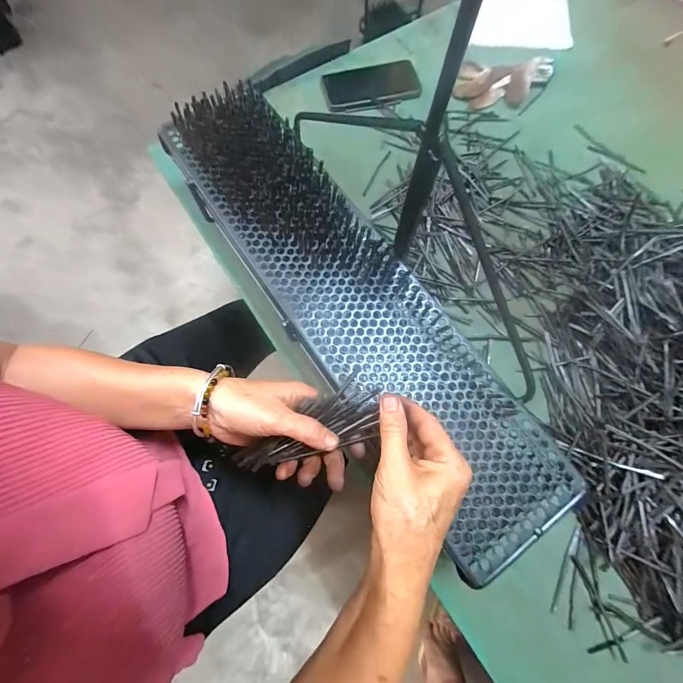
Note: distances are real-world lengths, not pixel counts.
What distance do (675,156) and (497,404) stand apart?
0.635 m

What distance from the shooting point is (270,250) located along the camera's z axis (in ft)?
1.173

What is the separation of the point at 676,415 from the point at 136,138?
1.700m

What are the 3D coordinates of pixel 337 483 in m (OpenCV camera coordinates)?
(-0.003, 0.119, 0.263)

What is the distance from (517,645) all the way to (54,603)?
415 mm

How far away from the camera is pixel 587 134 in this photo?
54.9 cm

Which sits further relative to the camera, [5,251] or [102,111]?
[102,111]

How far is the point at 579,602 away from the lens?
0.344 metres

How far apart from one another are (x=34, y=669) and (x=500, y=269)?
551 millimetres

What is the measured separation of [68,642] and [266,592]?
905 mm

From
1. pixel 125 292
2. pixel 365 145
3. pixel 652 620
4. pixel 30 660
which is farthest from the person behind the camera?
pixel 125 292

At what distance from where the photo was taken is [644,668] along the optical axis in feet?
1.068

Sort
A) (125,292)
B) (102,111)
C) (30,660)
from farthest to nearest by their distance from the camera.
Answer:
1. (102,111)
2. (125,292)
3. (30,660)

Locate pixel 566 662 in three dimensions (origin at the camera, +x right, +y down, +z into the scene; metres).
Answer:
(0.234, 0.334, 0.326)

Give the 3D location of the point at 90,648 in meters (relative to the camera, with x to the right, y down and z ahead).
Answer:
(-0.135, 0.166, 0.169)

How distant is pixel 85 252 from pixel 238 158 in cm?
122.1

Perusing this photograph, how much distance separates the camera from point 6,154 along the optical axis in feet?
4.478

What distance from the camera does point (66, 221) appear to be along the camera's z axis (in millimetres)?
1257

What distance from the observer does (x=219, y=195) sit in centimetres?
37.3

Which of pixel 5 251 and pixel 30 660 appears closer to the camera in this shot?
pixel 30 660

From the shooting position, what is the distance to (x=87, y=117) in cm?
134.6

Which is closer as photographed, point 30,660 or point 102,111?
point 30,660

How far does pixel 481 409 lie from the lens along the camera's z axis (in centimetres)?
31.3
